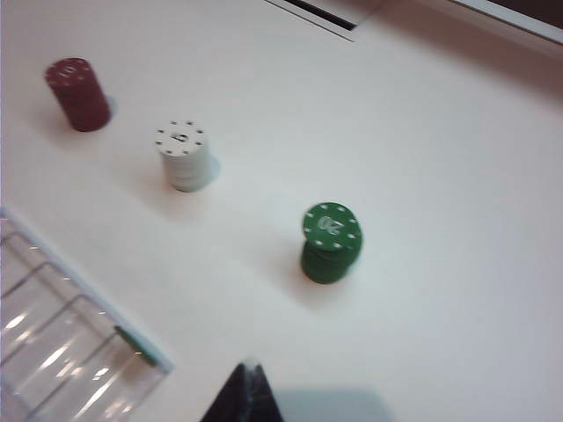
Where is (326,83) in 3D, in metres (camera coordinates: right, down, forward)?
(0.043, -0.136, 0.428)

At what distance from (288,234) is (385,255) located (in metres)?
0.080

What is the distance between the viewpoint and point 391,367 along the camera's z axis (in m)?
0.275

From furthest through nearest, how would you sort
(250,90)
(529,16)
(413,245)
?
(529,16), (250,90), (413,245)

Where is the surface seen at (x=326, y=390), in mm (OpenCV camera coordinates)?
(27, 120, 266)

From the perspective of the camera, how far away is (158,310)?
29.1 cm

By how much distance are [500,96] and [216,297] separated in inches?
13.96

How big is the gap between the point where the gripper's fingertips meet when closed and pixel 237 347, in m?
0.193

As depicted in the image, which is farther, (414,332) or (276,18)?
(276,18)

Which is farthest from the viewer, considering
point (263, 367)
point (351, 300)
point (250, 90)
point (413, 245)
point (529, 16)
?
point (529, 16)

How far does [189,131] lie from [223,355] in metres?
0.169

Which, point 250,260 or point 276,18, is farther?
point 276,18

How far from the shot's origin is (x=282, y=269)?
0.311 metres

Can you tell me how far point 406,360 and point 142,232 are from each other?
0.732 ft

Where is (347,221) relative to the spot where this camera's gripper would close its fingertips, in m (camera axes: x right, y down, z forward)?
(0.051, -0.029, 0.179)

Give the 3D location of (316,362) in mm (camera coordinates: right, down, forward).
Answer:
(20, 105, 275)

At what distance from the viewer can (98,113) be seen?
0.368 metres

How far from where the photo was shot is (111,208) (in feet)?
1.104

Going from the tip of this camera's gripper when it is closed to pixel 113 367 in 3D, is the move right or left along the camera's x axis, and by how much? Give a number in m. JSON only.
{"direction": "left", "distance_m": 0.106}

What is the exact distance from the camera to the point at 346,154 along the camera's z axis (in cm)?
37.6

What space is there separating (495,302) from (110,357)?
0.916ft

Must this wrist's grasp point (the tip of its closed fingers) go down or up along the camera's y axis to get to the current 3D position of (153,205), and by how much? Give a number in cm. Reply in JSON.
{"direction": "up", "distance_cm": 4.1}

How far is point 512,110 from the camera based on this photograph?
1.349 ft

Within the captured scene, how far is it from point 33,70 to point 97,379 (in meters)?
0.340

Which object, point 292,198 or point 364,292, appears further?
point 292,198

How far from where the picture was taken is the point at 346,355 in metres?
0.278

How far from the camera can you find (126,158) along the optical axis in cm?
36.7
